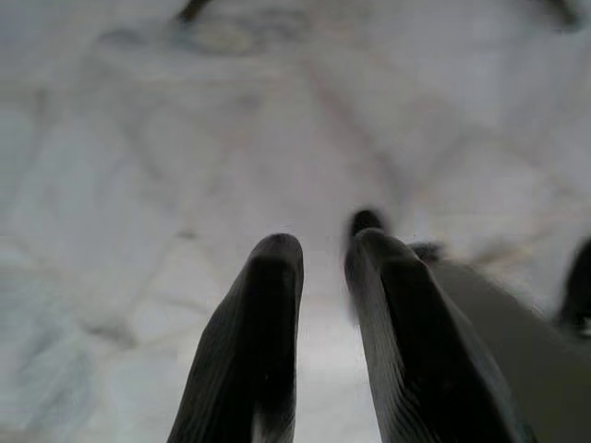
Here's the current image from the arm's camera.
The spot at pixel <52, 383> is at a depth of 76.2 cm.
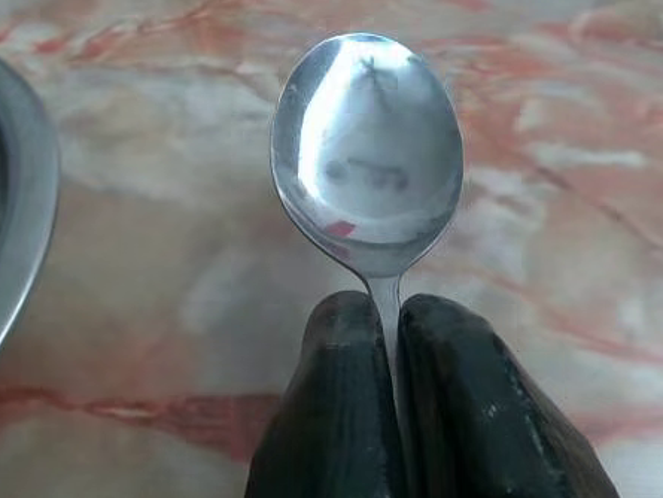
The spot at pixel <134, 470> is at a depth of 11.1 cm.
